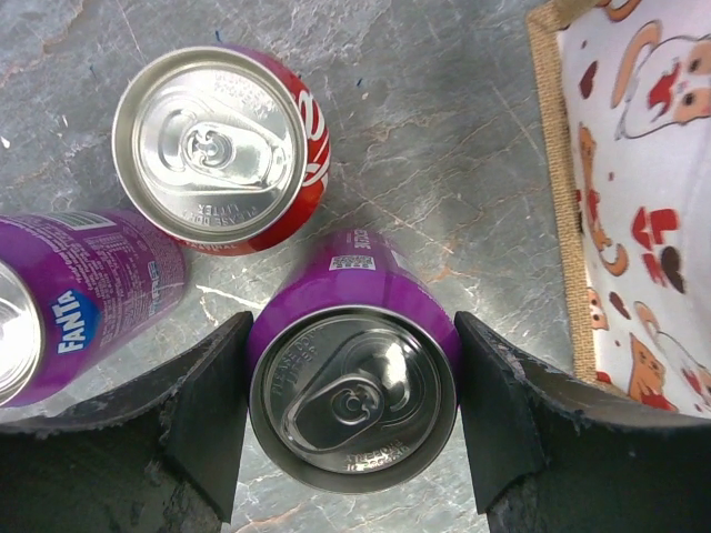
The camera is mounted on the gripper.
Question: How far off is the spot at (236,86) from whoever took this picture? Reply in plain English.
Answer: 11.9 cm.

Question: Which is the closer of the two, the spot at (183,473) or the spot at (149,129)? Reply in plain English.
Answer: Going with the spot at (183,473).

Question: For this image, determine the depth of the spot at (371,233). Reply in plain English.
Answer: I'd say 21.5 cm.

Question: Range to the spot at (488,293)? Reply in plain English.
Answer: Around 24.9 cm.

